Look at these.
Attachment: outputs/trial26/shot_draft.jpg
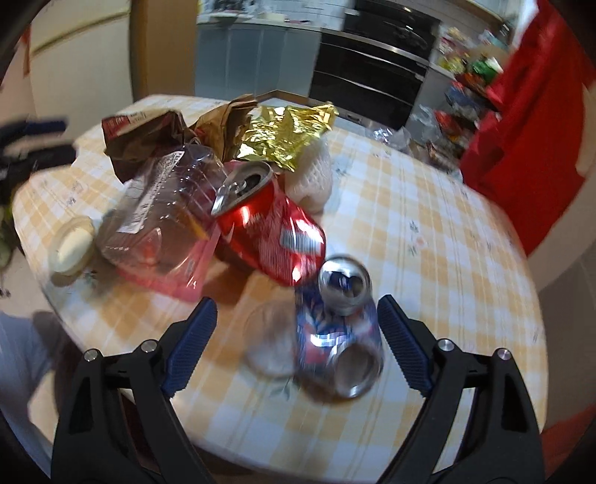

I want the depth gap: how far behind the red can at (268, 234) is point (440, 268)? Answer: Around 0.123 m
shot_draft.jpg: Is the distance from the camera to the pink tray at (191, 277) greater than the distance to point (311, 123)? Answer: No
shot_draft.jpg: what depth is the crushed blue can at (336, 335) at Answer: Around 0.184 m
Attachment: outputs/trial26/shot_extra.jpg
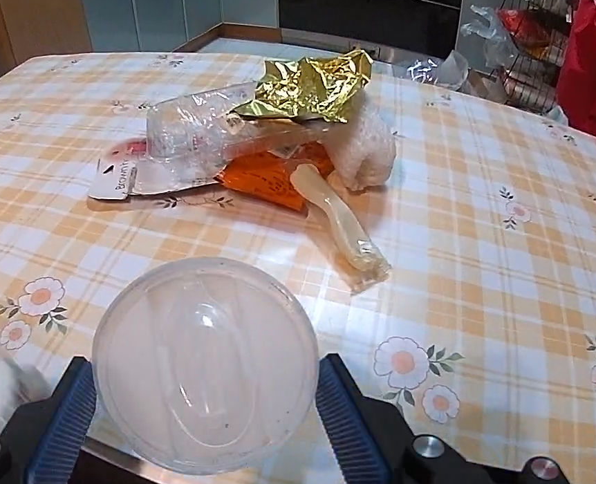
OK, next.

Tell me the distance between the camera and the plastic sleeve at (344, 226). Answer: Around 0.328 m
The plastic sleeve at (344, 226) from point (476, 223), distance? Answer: Around 0.141 m
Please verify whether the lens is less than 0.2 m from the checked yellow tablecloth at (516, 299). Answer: No
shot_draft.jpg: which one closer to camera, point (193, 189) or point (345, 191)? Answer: Point (193, 189)
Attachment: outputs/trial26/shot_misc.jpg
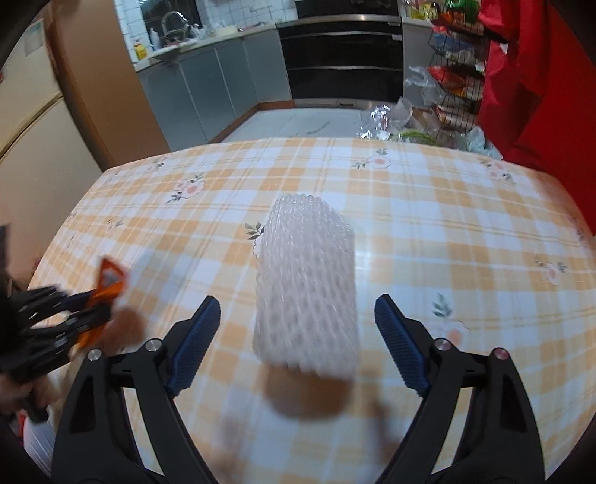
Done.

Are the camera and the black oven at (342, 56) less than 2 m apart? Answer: Yes
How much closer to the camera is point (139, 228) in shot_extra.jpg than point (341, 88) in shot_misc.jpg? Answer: 1.133 m
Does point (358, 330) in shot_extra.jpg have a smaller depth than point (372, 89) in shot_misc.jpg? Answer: Yes
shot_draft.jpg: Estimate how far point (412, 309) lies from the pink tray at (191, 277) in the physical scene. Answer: Around 0.225 m
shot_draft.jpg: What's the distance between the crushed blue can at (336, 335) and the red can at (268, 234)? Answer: Around 0.107 m
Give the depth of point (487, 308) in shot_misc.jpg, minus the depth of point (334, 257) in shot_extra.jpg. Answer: -0.194 m
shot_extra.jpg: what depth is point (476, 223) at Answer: Around 0.374 m
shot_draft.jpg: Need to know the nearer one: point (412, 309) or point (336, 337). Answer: Point (336, 337)
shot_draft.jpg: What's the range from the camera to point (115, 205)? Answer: Around 0.246 m
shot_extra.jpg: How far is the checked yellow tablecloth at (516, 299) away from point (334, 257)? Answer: Around 0.156 m
